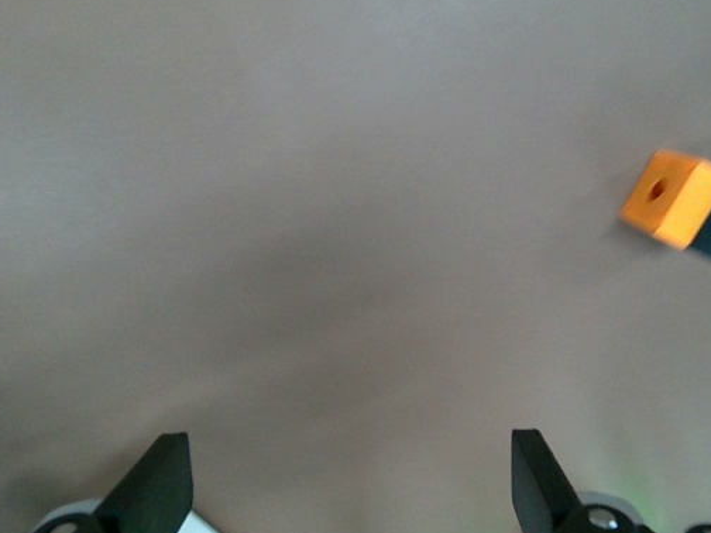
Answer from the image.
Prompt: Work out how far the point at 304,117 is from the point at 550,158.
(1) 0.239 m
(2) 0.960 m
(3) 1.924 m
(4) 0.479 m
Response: 1

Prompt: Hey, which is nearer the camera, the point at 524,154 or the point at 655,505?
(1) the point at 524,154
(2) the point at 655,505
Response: 1

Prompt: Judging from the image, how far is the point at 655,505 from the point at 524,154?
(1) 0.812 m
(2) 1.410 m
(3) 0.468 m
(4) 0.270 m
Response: 3

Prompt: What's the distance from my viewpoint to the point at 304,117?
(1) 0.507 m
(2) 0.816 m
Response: 1

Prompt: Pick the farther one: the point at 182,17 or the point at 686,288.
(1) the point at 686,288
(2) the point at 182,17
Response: 1

